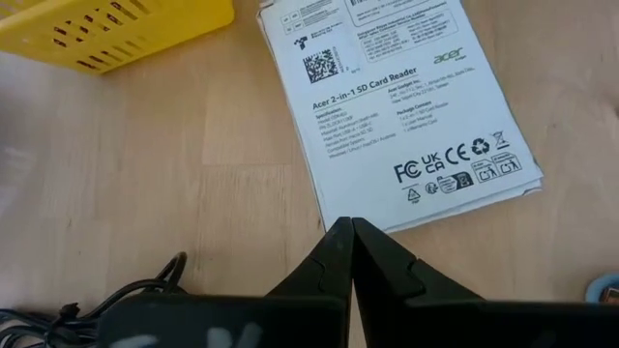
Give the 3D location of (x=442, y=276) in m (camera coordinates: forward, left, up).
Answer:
(0.065, -0.027, -0.021)

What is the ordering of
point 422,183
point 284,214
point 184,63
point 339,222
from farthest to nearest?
point 184,63
point 284,214
point 422,183
point 339,222

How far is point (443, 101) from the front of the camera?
132mm

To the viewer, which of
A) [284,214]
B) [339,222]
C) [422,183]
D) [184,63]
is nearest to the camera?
[339,222]

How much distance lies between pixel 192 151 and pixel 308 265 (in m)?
0.113

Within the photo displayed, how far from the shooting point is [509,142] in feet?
0.414

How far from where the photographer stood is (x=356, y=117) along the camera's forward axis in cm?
13.5

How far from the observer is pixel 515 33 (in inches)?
5.70

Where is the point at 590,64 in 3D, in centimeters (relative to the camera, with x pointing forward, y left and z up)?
(13.8, -12.3, 5.0)

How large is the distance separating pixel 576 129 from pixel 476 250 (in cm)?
6.9

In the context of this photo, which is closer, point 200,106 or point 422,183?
point 422,183

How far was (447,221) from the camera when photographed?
0.446 feet

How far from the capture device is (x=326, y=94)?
139 mm

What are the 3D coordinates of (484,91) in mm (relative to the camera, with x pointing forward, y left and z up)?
(132, -73, 36)

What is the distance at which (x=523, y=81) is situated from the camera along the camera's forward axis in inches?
5.54

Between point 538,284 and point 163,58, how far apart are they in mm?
210

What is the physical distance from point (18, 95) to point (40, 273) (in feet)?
0.345

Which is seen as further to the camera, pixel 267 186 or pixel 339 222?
pixel 267 186

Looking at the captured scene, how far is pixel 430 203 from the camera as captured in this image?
124 millimetres

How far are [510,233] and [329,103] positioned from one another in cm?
9.5

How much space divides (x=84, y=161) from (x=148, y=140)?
3.9 centimetres

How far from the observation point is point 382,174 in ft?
0.423
